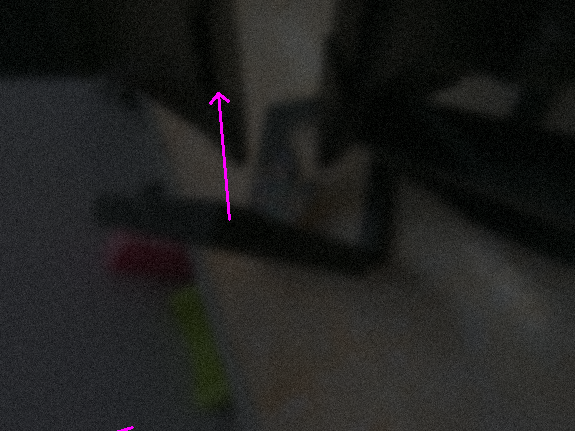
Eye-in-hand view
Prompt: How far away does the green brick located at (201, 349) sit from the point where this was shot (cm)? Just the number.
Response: 25.3

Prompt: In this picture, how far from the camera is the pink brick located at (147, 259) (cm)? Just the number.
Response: 27.7

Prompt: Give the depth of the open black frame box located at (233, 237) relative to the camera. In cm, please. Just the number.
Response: 8.7

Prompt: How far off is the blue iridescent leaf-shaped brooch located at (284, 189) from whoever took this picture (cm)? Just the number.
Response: 16.4

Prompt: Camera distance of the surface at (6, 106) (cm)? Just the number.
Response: 30.8

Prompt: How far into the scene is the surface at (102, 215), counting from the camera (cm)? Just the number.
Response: 11.9

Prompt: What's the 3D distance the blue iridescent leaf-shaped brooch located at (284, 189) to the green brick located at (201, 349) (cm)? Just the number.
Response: 14.4

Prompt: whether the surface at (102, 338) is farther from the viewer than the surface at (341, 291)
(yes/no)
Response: yes

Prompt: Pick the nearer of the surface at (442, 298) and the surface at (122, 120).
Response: surface at (442, 298)

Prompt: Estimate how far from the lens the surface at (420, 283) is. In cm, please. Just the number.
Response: 13.5

